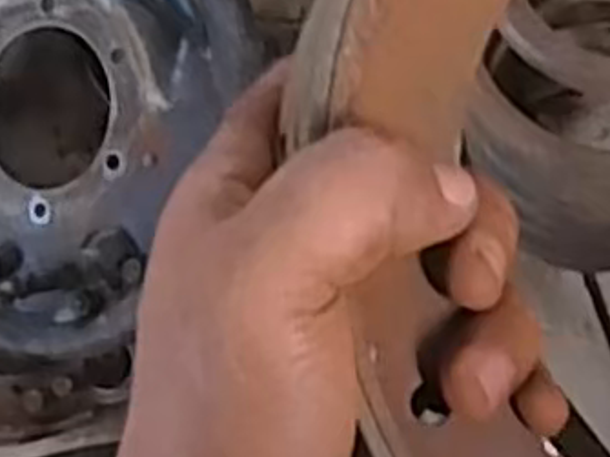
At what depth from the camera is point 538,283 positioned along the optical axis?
0.664 metres

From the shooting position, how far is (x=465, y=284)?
0.807 feet

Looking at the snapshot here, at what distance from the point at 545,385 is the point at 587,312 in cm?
41.5

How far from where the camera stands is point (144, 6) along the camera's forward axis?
648mm

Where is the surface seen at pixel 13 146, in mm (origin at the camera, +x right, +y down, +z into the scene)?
(-171, -48, 703)

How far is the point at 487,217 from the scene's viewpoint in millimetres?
252

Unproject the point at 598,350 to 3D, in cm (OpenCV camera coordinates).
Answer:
(16.3, 6.8, 65.1)

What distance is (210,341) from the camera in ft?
0.719

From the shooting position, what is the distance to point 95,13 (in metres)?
0.650

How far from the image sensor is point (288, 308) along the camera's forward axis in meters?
0.216

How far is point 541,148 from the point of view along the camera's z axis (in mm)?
409

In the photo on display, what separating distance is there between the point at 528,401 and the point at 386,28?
89 mm

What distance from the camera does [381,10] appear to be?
266 millimetres

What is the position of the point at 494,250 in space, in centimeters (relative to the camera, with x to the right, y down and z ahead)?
(4.0, 0.5, 25.1)
